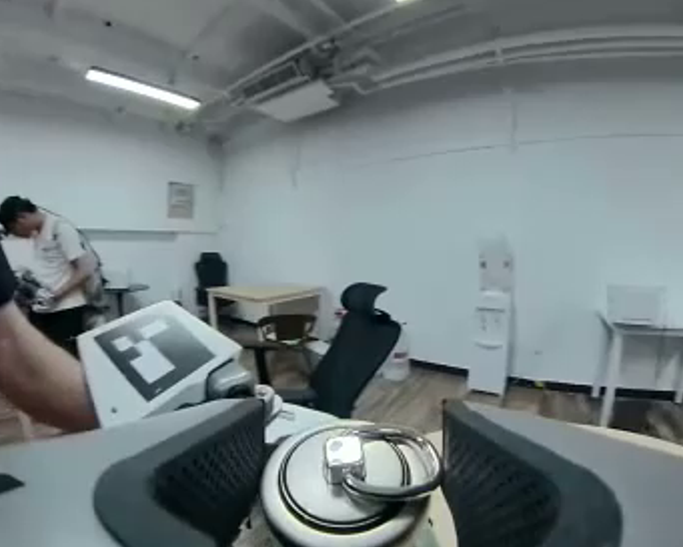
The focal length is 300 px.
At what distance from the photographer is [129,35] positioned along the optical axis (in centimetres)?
222.7

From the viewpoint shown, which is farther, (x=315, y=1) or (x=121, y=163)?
(x=121, y=163)

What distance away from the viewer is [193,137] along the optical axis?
4.406m

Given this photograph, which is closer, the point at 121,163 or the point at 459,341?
the point at 459,341

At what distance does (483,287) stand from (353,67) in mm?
2295

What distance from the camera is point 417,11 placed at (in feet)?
6.501

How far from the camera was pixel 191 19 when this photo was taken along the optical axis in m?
2.185

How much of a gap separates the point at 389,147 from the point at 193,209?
10.874ft

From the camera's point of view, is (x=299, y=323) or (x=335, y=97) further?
(x=335, y=97)

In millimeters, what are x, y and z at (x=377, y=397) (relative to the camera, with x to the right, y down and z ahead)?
(284, 1002, 2349)

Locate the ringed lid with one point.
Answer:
(345, 483)

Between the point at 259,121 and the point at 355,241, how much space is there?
8.043 feet

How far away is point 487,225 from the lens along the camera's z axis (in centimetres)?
237.6

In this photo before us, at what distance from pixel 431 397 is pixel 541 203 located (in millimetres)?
1790

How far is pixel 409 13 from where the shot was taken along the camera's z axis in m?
2.013

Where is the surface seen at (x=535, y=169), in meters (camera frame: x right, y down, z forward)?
(1.570, -0.830, 2.100)

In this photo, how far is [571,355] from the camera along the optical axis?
203.2 cm

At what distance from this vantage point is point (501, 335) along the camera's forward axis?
2176mm
